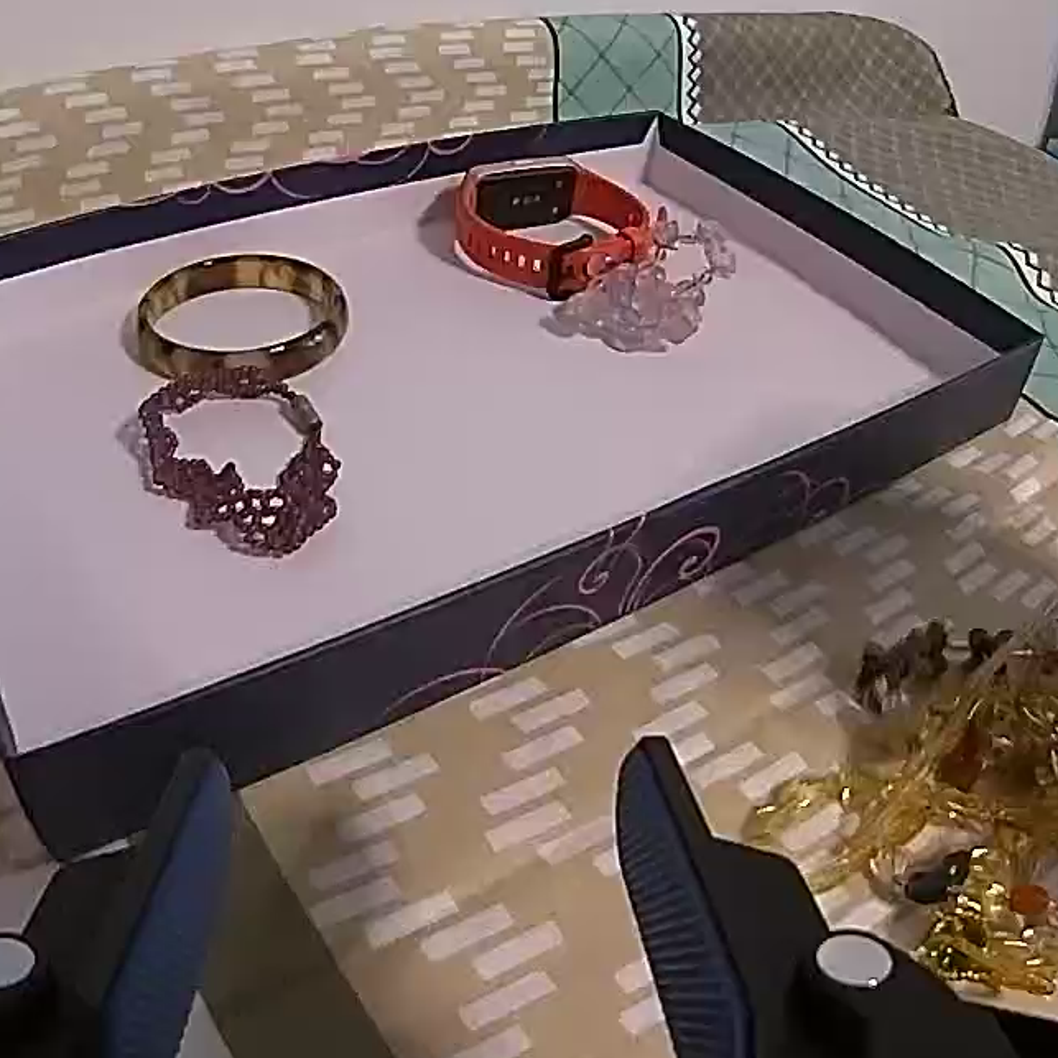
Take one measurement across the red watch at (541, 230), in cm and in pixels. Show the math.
Real size: about 6.5 cm
Edges: (456, 230), (655, 230)
Size in pixels = 655 - 456 = 199 px
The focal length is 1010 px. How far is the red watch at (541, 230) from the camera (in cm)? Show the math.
Depth = focal length * real size / size in pixels = 1010 * 6.5 / 199 = 33.0 cm
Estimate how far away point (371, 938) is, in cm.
15.8
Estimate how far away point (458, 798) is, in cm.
18.0
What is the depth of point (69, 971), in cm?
7.8
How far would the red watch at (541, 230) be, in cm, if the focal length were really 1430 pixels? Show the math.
Depth = focal length * real size / size in pixels = 1430 * 6.5 / 199 = 46.7 cm
